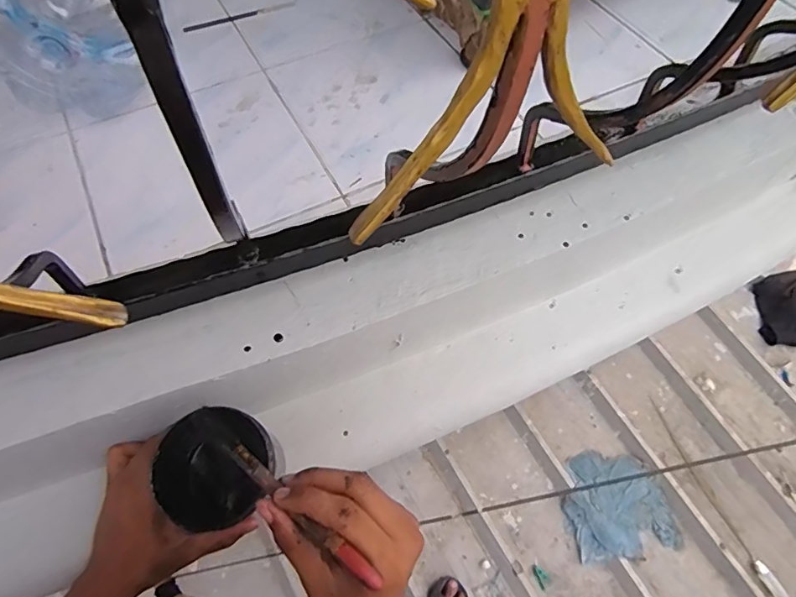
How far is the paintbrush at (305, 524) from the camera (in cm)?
31.2
